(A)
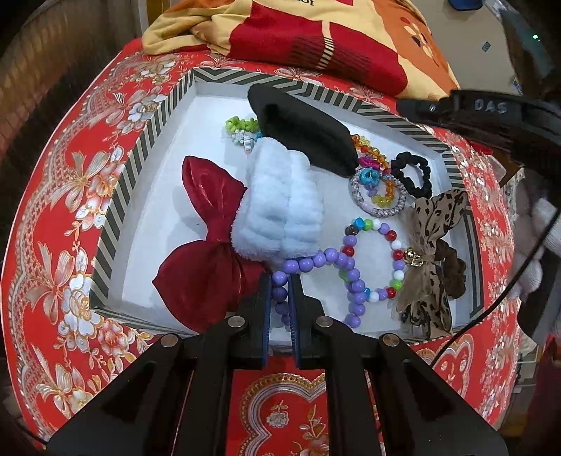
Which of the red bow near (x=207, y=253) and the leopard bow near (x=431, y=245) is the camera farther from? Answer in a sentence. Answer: Between the red bow near (x=207, y=253) and the leopard bow near (x=431, y=245), the greater distance from the camera belongs to the leopard bow.
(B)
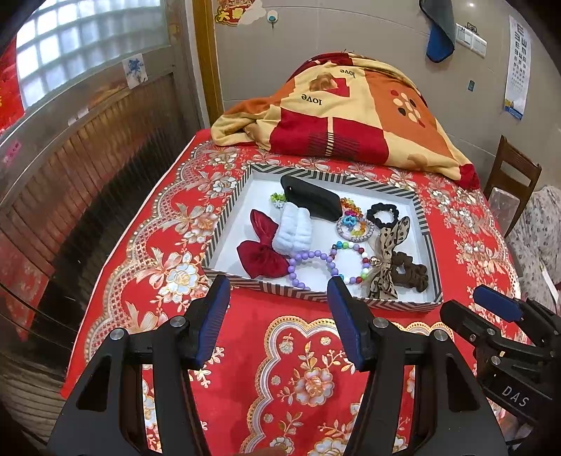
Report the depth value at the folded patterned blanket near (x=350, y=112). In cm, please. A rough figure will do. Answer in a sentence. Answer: From the viewpoint of this photo, the folded patterned blanket near (x=350, y=112) is 47 cm away.
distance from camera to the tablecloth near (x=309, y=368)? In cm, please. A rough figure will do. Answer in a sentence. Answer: The camera is separated from the tablecloth near (x=309, y=368) by 21 cm.
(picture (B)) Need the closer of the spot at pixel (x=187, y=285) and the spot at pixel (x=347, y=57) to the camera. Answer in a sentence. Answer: Of the spot at pixel (x=187, y=285) and the spot at pixel (x=347, y=57), nearest the camera position is the spot at pixel (x=187, y=285).
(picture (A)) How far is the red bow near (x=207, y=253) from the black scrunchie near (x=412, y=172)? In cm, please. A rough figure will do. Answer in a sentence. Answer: In the real scene, the red bow near (x=207, y=253) and the black scrunchie near (x=412, y=172) are separated by 24 cm, point to point.
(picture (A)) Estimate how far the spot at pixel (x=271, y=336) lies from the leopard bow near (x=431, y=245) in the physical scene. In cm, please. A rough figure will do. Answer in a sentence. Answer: The distance of the leopard bow near (x=431, y=245) from the spot at pixel (x=271, y=336) is about 15 cm.
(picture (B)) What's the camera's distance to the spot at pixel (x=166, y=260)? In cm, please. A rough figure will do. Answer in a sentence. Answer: The distance between the lens and the spot at pixel (x=166, y=260) is 30 cm.
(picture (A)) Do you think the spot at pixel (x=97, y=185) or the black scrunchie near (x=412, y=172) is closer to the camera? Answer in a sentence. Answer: Between the spot at pixel (x=97, y=185) and the black scrunchie near (x=412, y=172), the lens is nearest to the spot at pixel (x=97, y=185).
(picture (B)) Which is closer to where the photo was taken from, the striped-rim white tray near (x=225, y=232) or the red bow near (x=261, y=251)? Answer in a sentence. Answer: Between the striped-rim white tray near (x=225, y=232) and the red bow near (x=261, y=251), the one that comes first in depth is the red bow.
